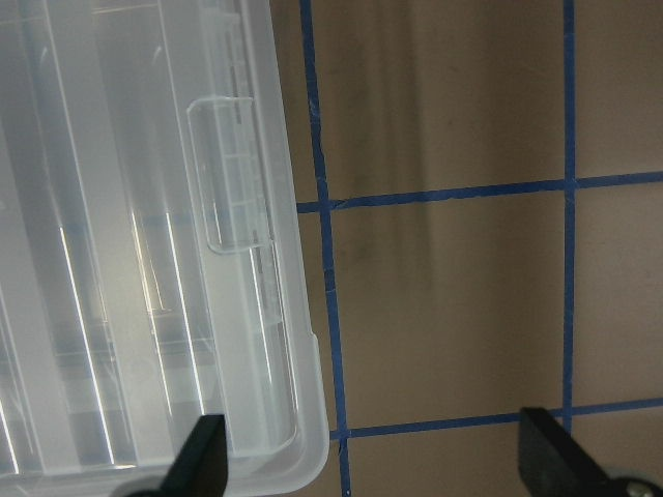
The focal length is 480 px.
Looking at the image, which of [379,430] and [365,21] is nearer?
[365,21]

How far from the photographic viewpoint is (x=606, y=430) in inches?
20.36

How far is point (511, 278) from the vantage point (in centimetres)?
48.1

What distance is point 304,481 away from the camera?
0.314 m

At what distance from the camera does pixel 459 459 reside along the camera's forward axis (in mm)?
518

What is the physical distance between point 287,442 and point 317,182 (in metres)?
0.234

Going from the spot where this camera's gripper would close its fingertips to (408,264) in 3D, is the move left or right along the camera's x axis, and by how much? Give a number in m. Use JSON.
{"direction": "right", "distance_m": 0.062}

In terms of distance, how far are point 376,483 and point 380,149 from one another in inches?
13.89

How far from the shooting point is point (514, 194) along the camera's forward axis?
46.6cm

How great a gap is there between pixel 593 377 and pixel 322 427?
33.7 cm

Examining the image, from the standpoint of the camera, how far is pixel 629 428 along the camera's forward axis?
1.698ft

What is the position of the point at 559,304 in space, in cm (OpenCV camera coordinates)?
(22.9, 5.7, 48.9)

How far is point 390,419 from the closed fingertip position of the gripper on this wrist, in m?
0.370

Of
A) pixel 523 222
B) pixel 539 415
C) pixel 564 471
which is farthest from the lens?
pixel 523 222

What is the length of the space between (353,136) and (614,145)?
0.251 metres

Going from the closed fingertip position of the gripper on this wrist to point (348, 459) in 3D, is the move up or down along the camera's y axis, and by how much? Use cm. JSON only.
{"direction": "down", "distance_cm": 16.7}

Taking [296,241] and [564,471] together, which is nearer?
[564,471]

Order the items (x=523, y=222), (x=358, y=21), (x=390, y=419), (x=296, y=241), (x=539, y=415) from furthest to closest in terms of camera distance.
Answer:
(x=390, y=419), (x=523, y=222), (x=358, y=21), (x=296, y=241), (x=539, y=415)

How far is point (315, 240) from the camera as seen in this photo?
0.467m

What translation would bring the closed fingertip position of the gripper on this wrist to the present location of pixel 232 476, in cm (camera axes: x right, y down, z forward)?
(-7.8, 9.2, 15.5)

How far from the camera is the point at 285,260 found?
0.308m

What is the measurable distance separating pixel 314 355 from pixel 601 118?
1.175 feet

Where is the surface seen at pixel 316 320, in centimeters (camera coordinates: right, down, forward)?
(-1.7, 7.2, 48.3)

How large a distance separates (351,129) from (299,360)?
0.231 m

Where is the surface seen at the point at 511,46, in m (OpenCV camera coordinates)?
(0.162, -0.185, 0.440)

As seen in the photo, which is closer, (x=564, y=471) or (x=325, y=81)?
(x=564, y=471)

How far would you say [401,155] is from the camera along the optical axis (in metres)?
0.455
